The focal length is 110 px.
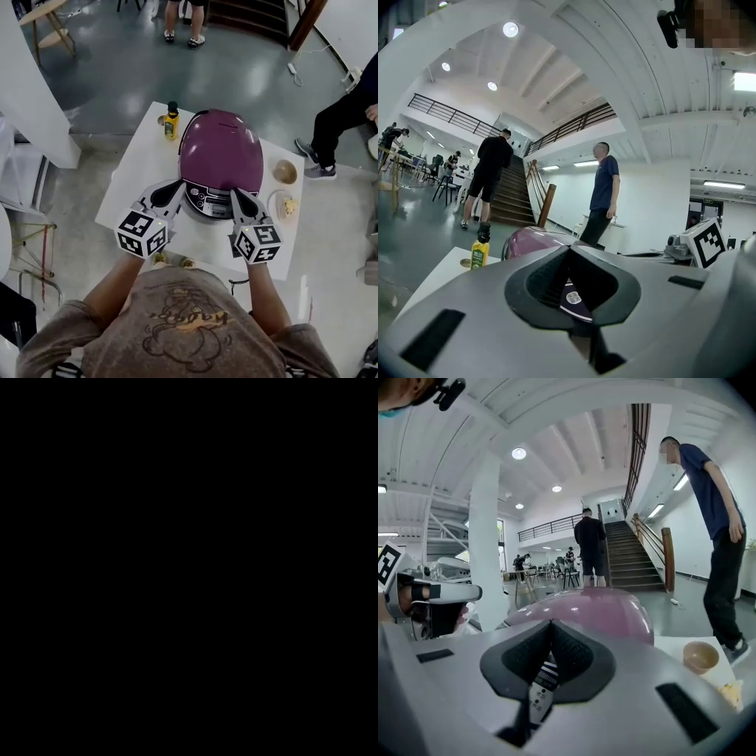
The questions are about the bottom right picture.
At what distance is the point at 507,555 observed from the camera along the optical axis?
668.3 cm

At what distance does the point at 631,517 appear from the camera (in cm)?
407.5

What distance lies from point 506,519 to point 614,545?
7088 mm

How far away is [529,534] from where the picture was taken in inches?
287.36

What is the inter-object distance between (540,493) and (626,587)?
7.60m

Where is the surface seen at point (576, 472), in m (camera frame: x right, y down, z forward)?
(0.677, -5.494, 5.354)

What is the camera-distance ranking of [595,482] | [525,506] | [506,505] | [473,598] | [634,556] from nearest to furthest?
1. [473,598]
2. [634,556]
3. [595,482]
4. [506,505]
5. [525,506]

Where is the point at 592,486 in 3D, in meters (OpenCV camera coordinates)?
(1.619, -4.776, 5.719)

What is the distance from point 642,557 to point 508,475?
22.881 feet

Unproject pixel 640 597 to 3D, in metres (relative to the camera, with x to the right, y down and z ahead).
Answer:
(1.462, 0.602, 1.994)

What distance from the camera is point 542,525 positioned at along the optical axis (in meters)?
7.01

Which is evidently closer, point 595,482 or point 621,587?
point 621,587

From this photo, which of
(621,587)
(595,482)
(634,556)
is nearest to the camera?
(621,587)

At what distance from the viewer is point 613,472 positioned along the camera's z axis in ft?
16.72

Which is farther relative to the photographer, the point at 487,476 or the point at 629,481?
the point at 629,481

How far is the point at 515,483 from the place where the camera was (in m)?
4.97

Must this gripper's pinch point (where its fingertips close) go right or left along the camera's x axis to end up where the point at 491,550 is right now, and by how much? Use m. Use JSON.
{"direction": "left", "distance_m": 0.752}

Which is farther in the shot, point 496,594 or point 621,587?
point 621,587

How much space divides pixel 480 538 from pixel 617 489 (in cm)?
736.2

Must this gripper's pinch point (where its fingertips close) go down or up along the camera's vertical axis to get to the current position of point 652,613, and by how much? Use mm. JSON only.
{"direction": "down", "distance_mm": 626}

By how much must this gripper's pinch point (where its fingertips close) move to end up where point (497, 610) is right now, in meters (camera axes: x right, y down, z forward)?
(-0.715, 0.428, 0.899)

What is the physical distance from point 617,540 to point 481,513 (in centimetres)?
431.5

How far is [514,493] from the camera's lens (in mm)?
5757

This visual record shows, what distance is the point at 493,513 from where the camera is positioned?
988mm

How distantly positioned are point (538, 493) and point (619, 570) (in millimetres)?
6990

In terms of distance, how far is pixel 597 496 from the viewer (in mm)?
6066

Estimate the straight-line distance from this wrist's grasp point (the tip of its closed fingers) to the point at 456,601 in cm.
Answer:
13.1
